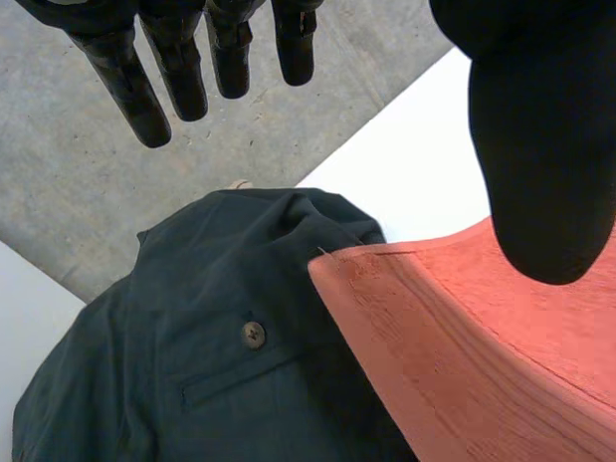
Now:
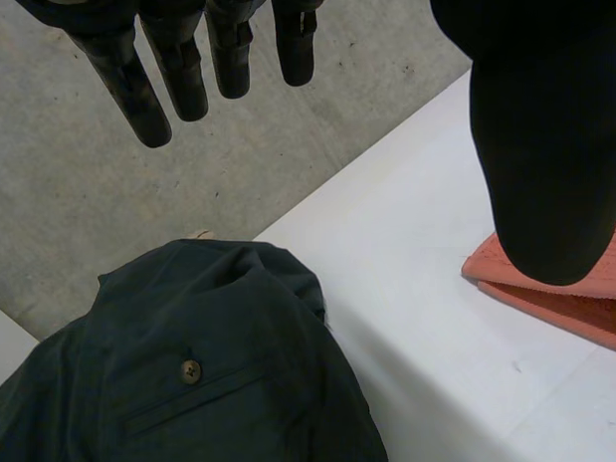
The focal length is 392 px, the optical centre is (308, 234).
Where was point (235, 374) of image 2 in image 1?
[304, 337]
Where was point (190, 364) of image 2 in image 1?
[252, 327]
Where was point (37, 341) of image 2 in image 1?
[83, 303]
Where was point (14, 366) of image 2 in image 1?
[64, 328]
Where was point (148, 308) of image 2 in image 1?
[196, 265]
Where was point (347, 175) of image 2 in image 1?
[393, 113]
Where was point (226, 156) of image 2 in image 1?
[259, 100]
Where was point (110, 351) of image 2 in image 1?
[160, 314]
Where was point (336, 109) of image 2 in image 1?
[377, 37]
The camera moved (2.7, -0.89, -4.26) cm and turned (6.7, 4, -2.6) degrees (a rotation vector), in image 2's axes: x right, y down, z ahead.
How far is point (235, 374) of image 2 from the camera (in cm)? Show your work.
In image 1: (304, 337)
Lens distortion: small
Without the rotation = (304, 337) rotated by (-6.7, -4, 2.6) degrees = (270, 387)
Disparity in x = 270 - 235 = 35 px
Pixels from centre = 270 - 308 = -38 px
Depth = (focal length * move right - pixels from centre * move ahead) / disparity = (392 * 2.7 - (-38) * (-4.26)) / 35 = (1058.4 - 161.88) / 35 = 896.52 / 35 = 25.6 cm
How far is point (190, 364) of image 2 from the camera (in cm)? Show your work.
In image 1: (252, 327)
Lens distortion: small
Without the rotation = (252, 327) rotated by (-6.7, -4, 2.6) degrees = (216, 375)
Disparity in x = 216 - 190 = 26 px
Pixels from centre = 216 - 308 = -92 px
Depth = (focal length * move right - pixels from centre * move ahead) / disparity = (392 * 2.7 - (-92) * (-4.26)) / 26 = (1058.4 - 391.92) / 26 = 666.48 / 26 = 25.6 cm
